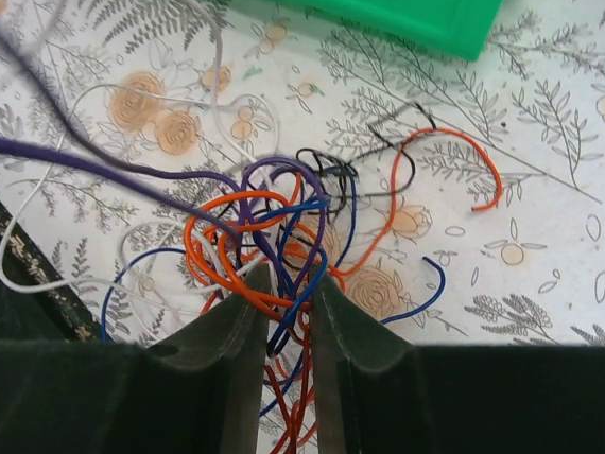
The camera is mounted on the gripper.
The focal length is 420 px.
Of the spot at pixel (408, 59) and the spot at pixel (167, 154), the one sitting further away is the spot at pixel (167, 154).
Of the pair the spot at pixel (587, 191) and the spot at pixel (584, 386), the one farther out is the spot at pixel (587, 191).
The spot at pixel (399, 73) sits 0.21m from the camera.
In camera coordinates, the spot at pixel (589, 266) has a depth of 0.18m.
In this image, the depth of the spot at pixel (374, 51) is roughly 0.22m.
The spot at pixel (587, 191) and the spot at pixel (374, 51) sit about 0.12m from each other.
